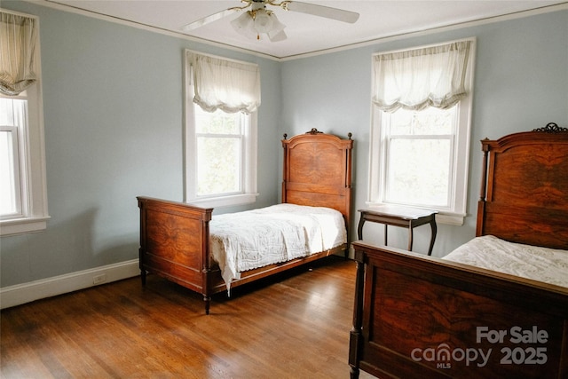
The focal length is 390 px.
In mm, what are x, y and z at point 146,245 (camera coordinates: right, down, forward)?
(-1325, 540, 3734)

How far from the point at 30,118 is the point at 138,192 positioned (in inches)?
45.7

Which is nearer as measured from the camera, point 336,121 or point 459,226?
point 459,226

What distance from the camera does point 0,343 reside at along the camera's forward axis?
8.69 ft

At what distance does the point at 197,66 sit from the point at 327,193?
6.98 ft

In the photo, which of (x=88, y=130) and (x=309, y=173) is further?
(x=309, y=173)

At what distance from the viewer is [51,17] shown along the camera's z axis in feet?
10.8

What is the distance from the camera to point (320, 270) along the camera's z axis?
14.2ft

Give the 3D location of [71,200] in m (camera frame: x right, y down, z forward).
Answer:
(-1.94, 0.10, 3.52)

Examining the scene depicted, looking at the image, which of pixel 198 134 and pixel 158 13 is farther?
pixel 198 134

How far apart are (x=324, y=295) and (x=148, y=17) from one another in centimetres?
310

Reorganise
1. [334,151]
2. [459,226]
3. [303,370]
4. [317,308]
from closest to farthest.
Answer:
1. [303,370]
2. [317,308]
3. [459,226]
4. [334,151]

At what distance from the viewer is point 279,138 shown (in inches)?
213

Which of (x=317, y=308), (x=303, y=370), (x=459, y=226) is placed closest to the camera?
(x=303, y=370)

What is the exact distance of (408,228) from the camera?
383 centimetres

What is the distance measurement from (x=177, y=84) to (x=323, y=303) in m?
2.74

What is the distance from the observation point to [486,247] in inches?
121

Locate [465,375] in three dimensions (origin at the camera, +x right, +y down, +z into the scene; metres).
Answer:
(0.83, 0.85, 1.77)

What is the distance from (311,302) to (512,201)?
198cm

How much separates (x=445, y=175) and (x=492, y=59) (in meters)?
1.17

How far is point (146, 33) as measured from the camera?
3924mm

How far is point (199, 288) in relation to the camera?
125 inches

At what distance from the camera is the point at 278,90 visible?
535 cm
